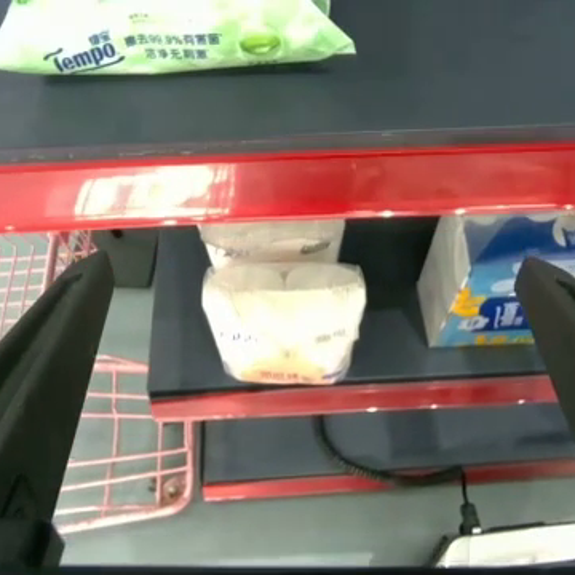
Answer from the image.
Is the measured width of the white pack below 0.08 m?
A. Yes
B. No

B

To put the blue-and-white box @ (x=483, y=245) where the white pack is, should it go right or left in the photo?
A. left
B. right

A

